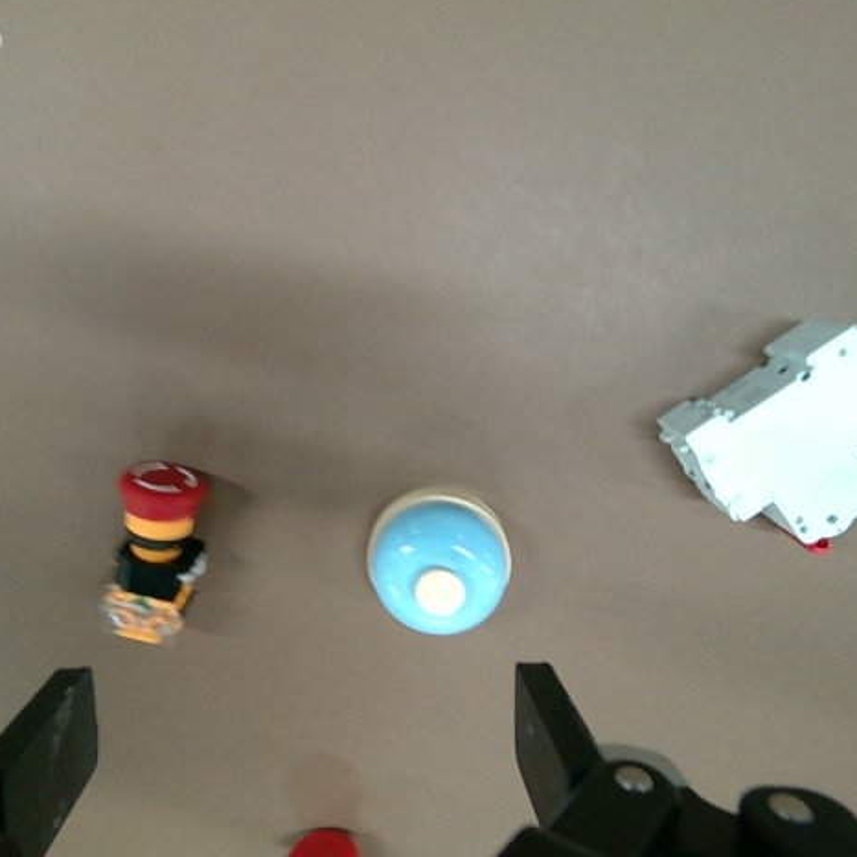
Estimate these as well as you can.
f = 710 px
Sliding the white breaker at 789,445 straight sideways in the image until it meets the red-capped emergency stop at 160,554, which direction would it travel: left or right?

Left

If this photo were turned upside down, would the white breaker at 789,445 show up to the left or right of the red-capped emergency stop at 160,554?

Left

